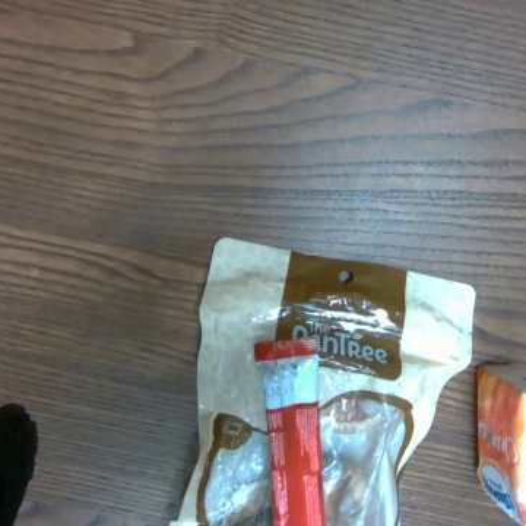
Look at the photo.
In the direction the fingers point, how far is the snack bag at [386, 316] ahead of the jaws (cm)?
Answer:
15.5
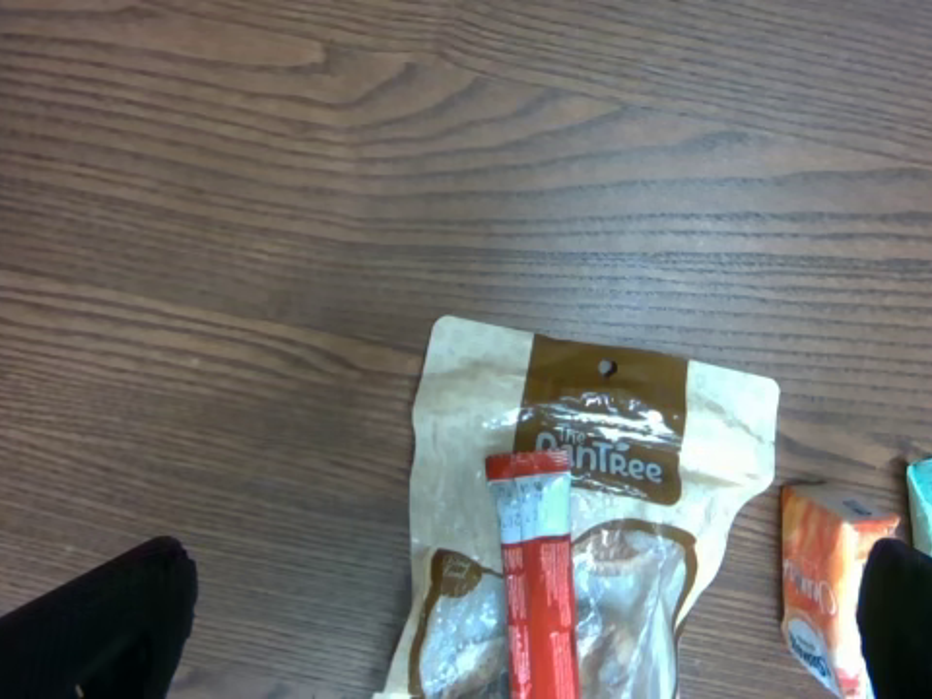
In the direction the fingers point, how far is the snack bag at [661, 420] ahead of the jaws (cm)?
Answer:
15.5
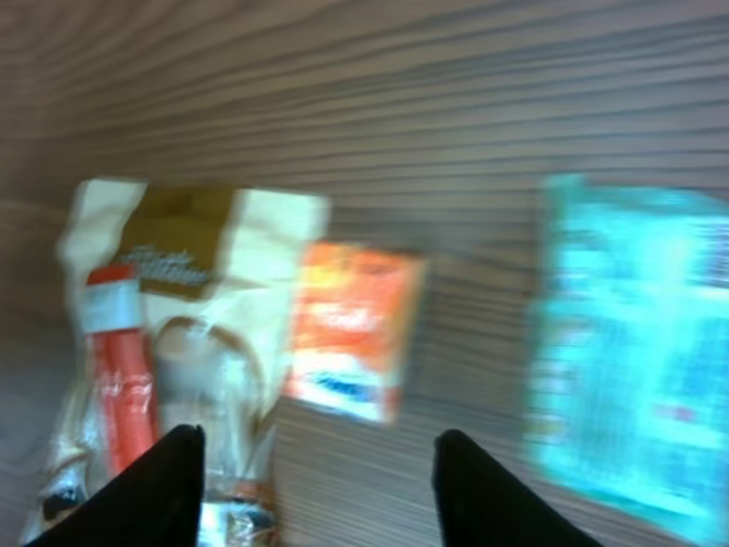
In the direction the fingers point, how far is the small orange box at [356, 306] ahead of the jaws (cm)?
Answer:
11.8
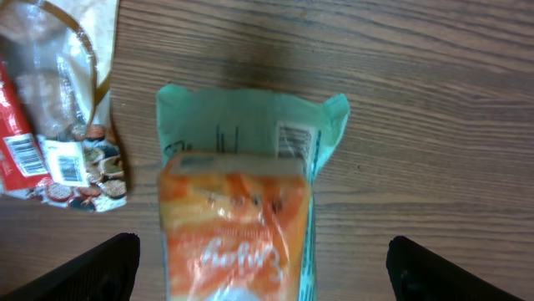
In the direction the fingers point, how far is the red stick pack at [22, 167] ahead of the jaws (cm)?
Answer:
10.4
